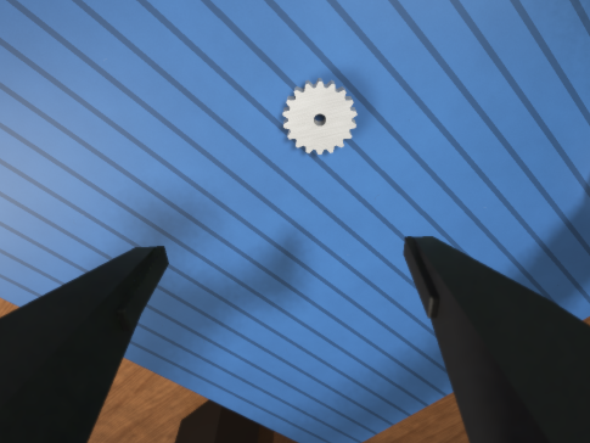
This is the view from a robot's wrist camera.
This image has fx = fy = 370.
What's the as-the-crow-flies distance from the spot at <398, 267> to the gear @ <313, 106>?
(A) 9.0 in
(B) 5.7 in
(B) 5.7 in

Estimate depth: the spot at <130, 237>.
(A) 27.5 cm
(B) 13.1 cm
(A) 27.5 cm

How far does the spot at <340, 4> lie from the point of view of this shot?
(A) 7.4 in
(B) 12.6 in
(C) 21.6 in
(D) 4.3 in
(A) 7.4 in

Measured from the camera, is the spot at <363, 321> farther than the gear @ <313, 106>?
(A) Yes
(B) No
(A) Yes

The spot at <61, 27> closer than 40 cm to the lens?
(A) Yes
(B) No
(A) Yes

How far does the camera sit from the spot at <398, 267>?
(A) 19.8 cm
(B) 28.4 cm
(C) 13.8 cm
(B) 28.4 cm

